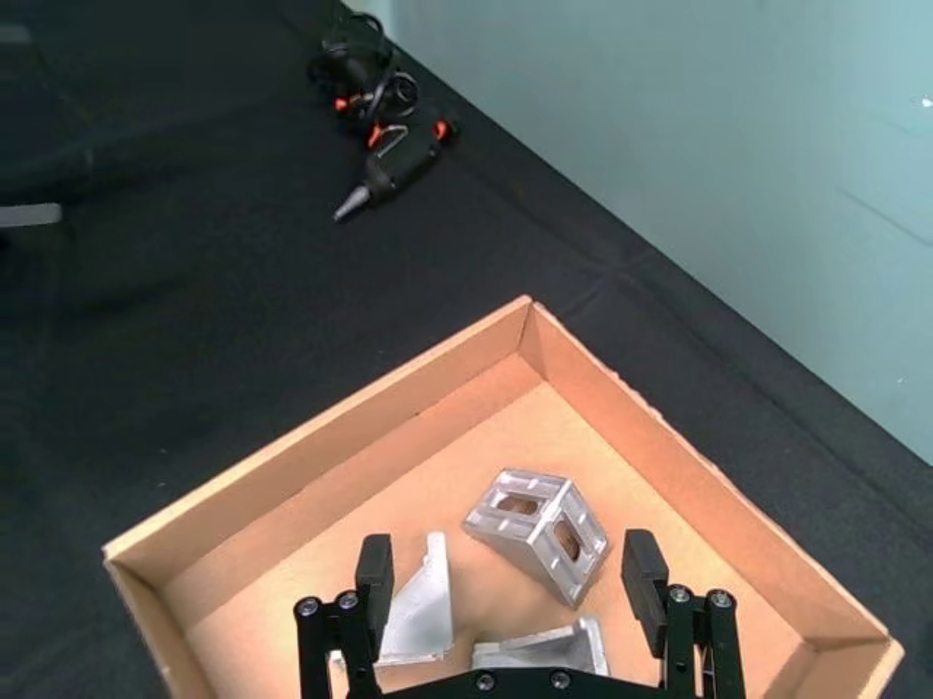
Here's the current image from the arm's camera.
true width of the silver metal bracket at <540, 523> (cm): 3.9
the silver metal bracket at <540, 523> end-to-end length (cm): 5.6
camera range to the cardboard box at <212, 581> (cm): 22.4
